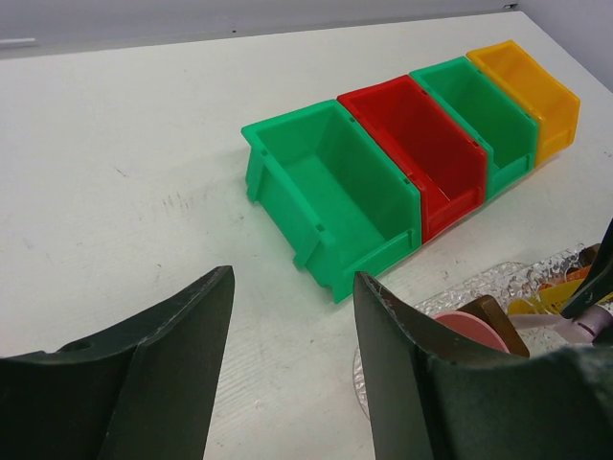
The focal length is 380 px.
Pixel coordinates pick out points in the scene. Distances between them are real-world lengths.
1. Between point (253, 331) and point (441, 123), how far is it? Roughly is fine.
approx 32 cm
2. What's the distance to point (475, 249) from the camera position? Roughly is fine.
The camera is 46 cm from point (475, 249).
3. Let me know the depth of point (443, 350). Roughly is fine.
Depth: 7 cm.
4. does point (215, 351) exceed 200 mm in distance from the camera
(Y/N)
N
